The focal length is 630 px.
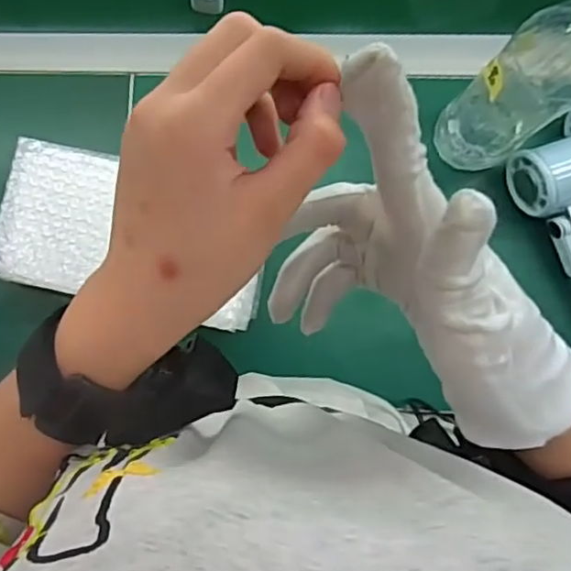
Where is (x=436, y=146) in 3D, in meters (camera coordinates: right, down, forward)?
(0.125, -0.124, 0.598)

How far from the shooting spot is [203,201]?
0.688 ft

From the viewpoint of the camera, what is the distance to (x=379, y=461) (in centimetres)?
24.1

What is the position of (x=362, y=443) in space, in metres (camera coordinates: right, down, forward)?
(0.027, 0.062, 0.262)

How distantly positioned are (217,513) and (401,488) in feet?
0.220

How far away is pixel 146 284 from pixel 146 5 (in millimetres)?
705

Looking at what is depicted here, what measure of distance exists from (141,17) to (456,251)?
73.9 centimetres

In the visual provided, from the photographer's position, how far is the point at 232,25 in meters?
0.221

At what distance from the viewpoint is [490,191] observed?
2.004ft

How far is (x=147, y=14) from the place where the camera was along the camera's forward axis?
81.3 centimetres

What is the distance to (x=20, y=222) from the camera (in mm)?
502

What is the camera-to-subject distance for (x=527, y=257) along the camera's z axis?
0.609m

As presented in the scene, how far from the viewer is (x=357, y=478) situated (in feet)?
0.736

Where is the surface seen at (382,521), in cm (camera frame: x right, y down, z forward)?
(2.6, 6.9, 19.6)

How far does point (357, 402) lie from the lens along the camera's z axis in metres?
0.443
